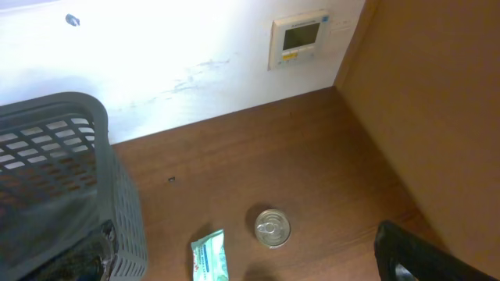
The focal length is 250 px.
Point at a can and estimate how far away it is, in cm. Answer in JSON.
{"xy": [273, 229], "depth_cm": 52.2}
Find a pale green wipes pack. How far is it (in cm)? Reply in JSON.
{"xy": [208, 254], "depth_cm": 48.7}
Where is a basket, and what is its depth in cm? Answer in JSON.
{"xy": [68, 191], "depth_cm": 53.9}
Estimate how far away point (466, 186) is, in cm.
46.2
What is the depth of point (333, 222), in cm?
56.1
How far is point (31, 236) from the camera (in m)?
0.506
